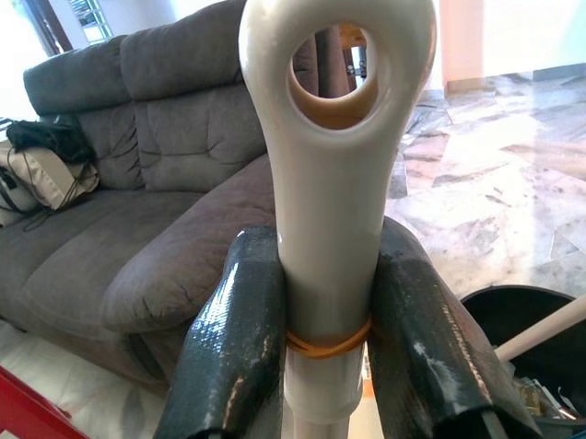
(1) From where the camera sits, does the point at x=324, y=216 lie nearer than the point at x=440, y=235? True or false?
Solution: true
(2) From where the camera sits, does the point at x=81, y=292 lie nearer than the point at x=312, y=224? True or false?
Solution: false
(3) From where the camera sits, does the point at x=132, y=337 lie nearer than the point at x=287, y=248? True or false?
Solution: false
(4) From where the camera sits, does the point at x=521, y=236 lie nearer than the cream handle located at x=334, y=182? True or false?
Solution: false
